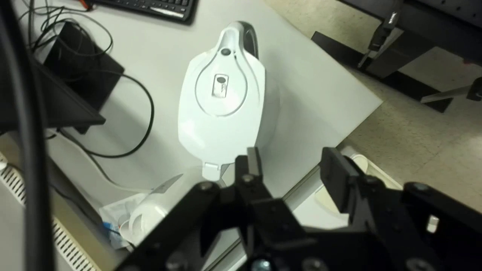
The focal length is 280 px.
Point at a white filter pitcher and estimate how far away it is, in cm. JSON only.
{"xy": [221, 124], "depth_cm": 44.7}
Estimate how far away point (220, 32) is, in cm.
72.1
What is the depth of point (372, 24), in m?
1.373
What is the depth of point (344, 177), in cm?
13.8
